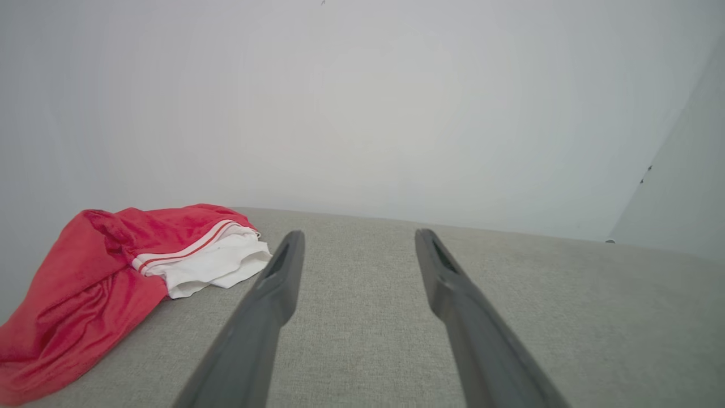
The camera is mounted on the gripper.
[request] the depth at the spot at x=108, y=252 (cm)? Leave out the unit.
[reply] 26.5
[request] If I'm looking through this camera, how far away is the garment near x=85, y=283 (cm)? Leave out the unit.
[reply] 23.2
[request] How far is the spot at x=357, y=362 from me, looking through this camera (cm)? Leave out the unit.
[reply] 23.7
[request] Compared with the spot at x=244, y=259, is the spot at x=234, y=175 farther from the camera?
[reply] Yes
